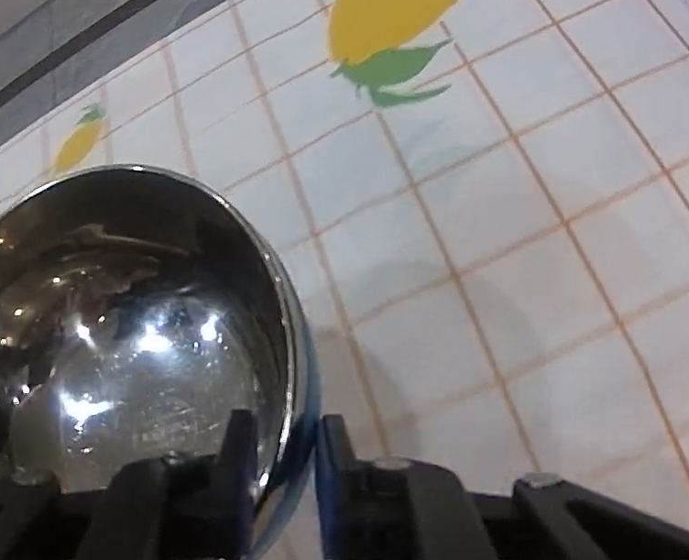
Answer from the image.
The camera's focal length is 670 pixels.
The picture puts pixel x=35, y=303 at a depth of 19.1 cm.
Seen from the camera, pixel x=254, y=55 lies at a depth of 37.8 cm.
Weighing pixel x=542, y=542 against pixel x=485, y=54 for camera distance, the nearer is pixel x=542, y=542.
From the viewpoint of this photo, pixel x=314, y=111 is 34.4 cm away.
